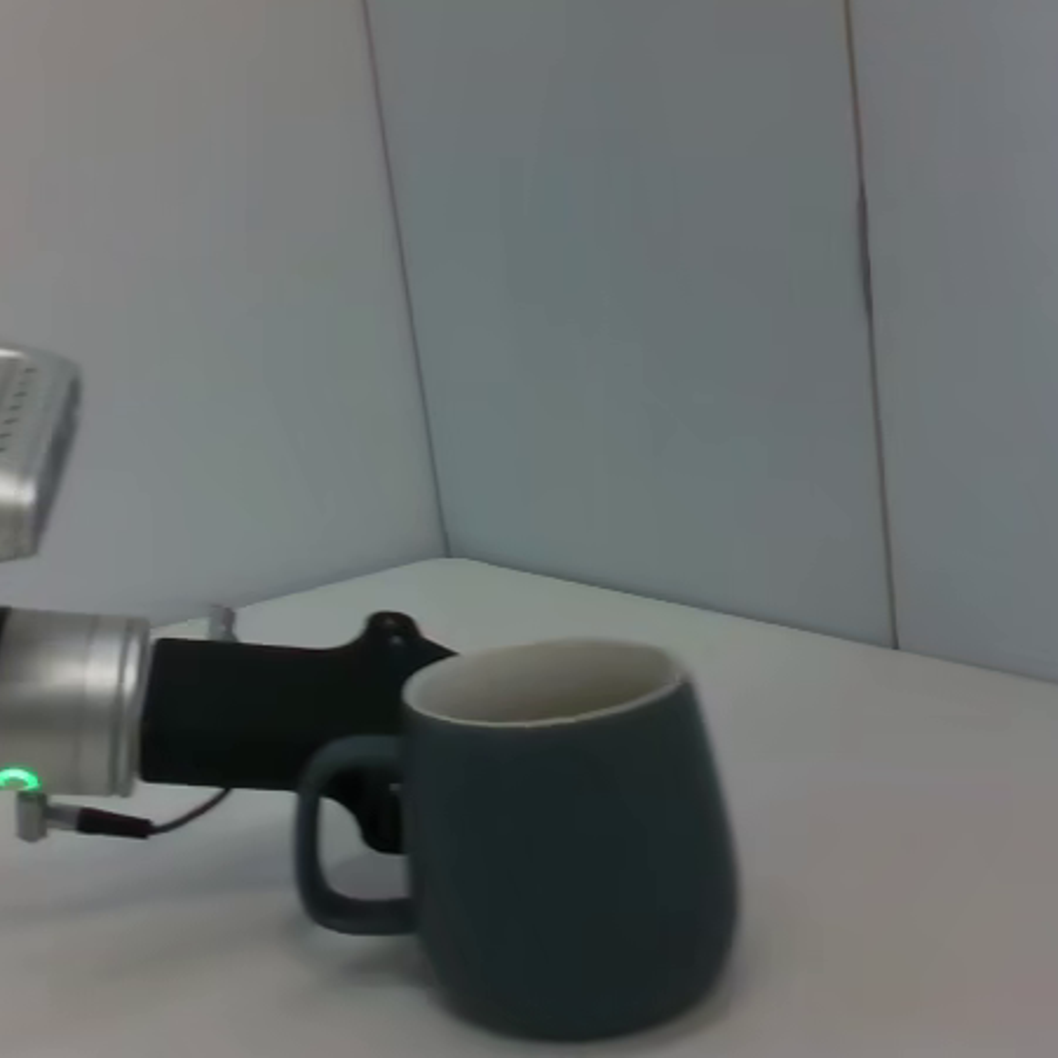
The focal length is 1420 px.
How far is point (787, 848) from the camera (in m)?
0.48
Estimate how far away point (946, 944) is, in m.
0.41
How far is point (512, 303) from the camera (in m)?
0.88
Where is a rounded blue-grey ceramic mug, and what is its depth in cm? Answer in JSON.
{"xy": [571, 864], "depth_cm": 37.9}
